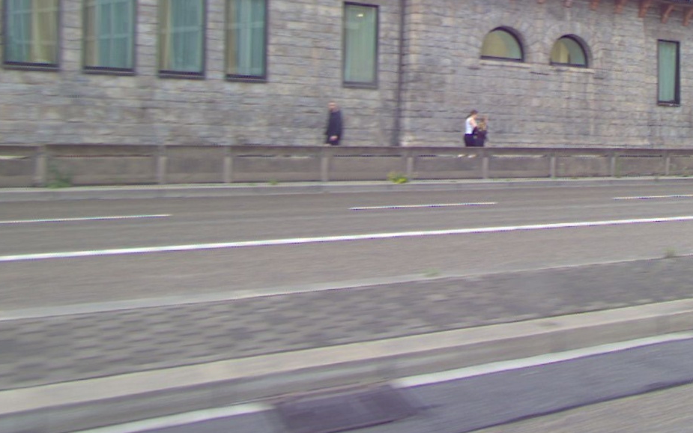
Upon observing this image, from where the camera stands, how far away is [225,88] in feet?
64.9

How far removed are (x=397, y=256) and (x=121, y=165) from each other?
9.26m

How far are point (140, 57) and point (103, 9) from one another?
136cm

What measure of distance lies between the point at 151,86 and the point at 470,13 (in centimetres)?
919

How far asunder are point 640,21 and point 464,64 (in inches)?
302

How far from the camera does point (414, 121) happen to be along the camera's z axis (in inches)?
833

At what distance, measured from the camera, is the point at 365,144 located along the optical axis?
17.3 metres

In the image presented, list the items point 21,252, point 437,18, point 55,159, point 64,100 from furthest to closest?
point 437,18 > point 64,100 > point 55,159 > point 21,252

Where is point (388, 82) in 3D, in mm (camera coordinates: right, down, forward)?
(1225, -3747, 21432)

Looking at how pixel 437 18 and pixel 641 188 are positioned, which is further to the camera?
pixel 437 18

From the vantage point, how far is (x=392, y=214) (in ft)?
37.1

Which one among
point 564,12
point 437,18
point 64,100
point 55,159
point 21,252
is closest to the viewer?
point 21,252

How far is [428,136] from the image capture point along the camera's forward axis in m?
21.3

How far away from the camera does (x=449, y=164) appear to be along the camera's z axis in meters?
18.2

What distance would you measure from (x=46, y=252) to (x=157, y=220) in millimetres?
2644

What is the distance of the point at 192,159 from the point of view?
1599 cm

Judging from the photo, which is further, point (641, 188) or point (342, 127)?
point (342, 127)

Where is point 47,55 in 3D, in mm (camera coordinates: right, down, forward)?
(-6895, -3686, 18490)

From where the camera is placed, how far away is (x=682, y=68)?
2553 centimetres

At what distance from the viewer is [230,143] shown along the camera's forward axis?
1624 cm

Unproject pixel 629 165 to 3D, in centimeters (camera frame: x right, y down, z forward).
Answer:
(816, -137, 2035)

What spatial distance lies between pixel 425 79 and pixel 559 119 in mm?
5009
